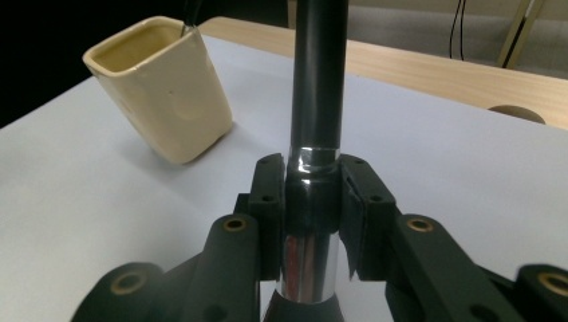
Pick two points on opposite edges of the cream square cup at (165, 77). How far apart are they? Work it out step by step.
Physical size ≈ 12.8 cm
Edge pixels: (126, 28), (215, 140)
Size in pixels = √((215 - 126)² + (140 - 28)²) = 143 px
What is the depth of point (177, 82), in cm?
23.4
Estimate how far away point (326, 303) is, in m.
0.083
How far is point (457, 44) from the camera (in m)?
1.283
